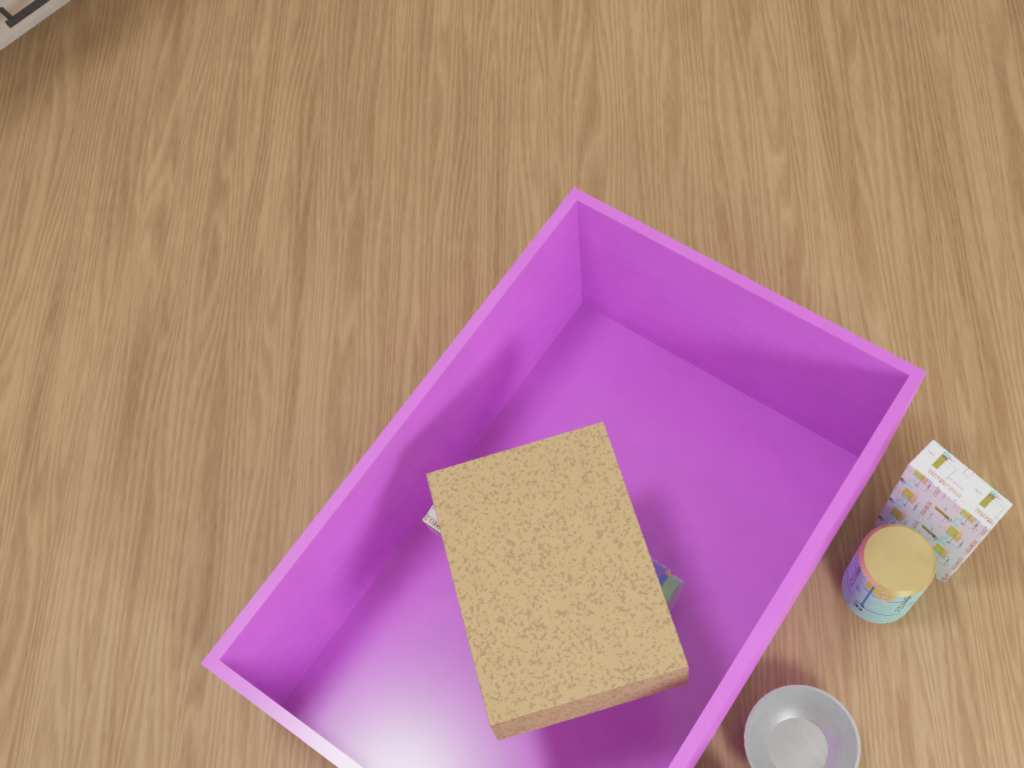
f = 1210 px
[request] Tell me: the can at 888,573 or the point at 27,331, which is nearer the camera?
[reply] the can at 888,573
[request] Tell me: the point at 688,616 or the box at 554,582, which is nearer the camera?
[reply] the box at 554,582
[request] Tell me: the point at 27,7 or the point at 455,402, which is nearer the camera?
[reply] the point at 455,402
